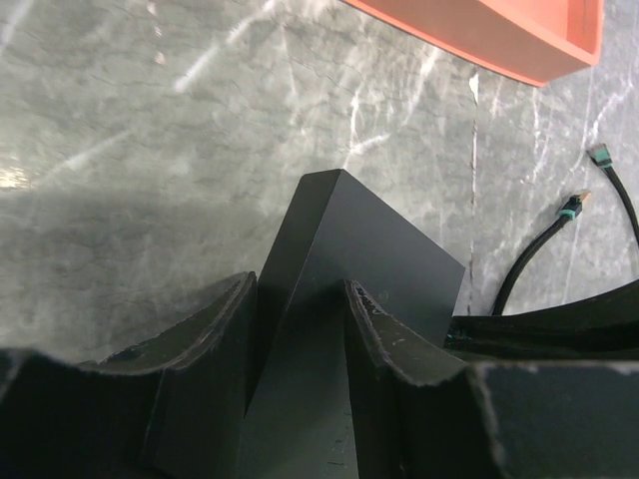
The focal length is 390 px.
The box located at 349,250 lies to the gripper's right.
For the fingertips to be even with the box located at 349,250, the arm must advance 13mm.
